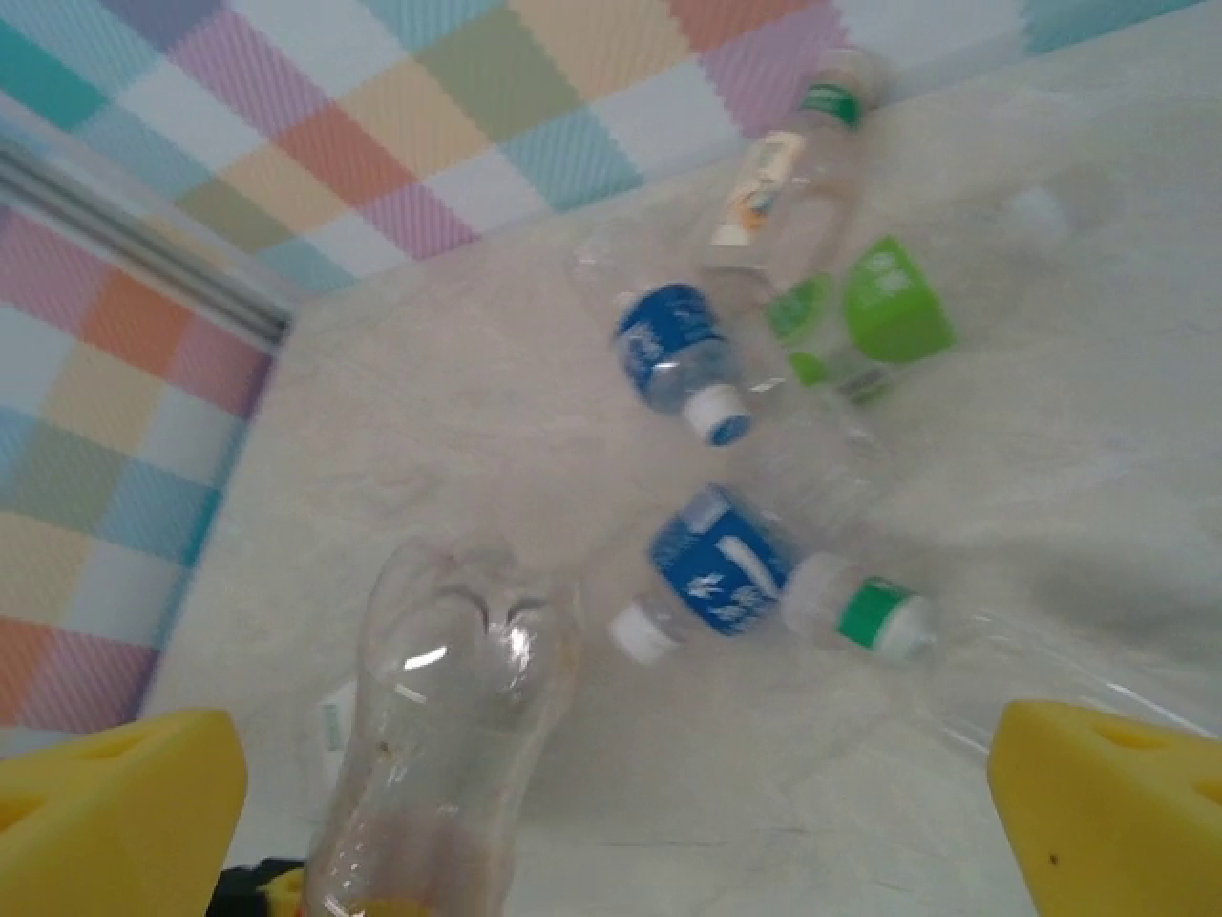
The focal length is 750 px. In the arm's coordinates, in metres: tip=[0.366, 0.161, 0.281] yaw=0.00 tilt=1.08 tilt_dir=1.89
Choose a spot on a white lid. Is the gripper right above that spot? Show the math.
White lid: pixel (715, 411)
Going straight down, the gripper lands at: (975, 846)
Error right in the picture ≈ -0.074 m
Error up in the picture ≈ 0.210 m
Picture right, in the arm's axes = (cos(yaw), sin(yaw)) = (cos(0.00), sin(0.00)) = (1.000, 0.000)
Picture up, in the arm's axes = (-sin(yaw), cos(yaw)) = (0.000, 1.000)
Move = error right × picture right + error up × picture up = -0.074 × (1.000, 0.000) + 0.210 × (0.000, 1.000) = (-0.074, 0.210) m
Target = tip + move = (0.366, 0.161) + (-0.074, 0.210) = (0.292, 0.371) m
Length of the move = √((-0.074)² + 0.210²) = 0.223 m
Lined up (within 0.02 m)? 0.223 ≥ 0.02, so no
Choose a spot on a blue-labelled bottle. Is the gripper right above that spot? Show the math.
Blue-labelled bottle: pixel (673, 348)
Going straight down, the gripper lands at: (975, 846)
Error right in the picture ≈ -0.086 m
Error up in the picture ≈ 0.243 m
Picture right, in the arm's axes = (cos(yaw), sin(yaw)) = (cos(0.00), sin(0.00)) = (1.000, 0.000)
Picture up, in the arm's axes = (-sin(yaw), cos(yaw)) = (0.000, 1.000)
Move = error right × picture right + error up × picture up = -0.086 × (1.000, 0.000) + 0.243 × (0.000, 1.000) = (-0.086, 0.243) m
Target = tip + move = (0.366, 0.161) + (-0.086, 0.243) = (0.280, 0.404) m
Length of the move = √((-0.086)² + 0.243²) = 0.258 m
Lined up (within 0.02 m)? 0.258 ≥ 0.02, so no
